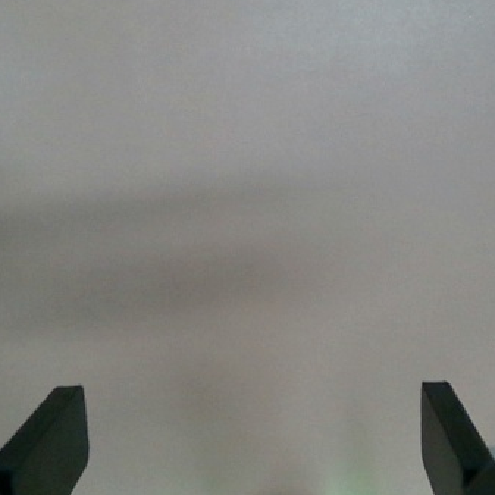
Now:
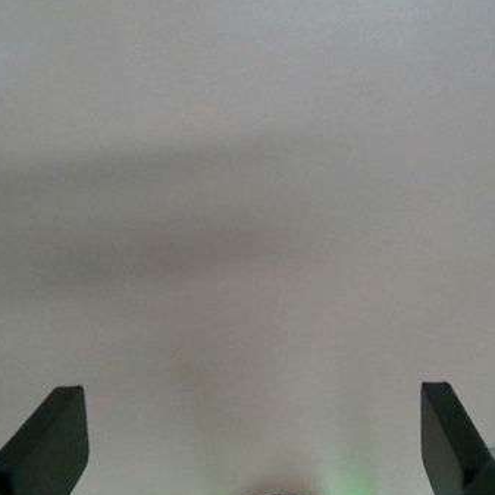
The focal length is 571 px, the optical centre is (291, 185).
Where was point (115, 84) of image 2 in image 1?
[127, 104]
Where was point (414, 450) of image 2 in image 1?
[415, 464]
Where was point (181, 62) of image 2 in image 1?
[189, 84]
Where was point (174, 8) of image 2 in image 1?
[183, 33]
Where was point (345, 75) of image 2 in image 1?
[344, 96]
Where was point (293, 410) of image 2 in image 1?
[294, 424]
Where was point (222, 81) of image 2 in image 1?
[228, 102]
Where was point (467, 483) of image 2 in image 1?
on the gripper
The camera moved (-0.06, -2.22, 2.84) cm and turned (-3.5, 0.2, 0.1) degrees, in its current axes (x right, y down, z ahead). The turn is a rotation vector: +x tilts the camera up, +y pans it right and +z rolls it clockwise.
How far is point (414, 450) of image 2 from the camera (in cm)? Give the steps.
Match in image 1: (415, 464)
Lens distortion: small
With the camera's turn undone = (415, 464) rotated by (3.5, -0.2, -0.1) degrees = (410, 422)
Disparity in y = 422 - 450 = -28 px
Pixels from centre = 422 - 185 = 237 px
Depth = (focal length × move down - pixels from centre × move ahead) / disparity = (571 × (-2.22) - 237 × 2.84) / (-28) = (-1267.62 - 673.08) / (-28) = -1940.7 / (-28) = 69.3 cm
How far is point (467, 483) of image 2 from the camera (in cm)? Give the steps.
Match in image 1: it moves with the camera, so can't triangulate
Estimated depth ≈ 11.8 cm
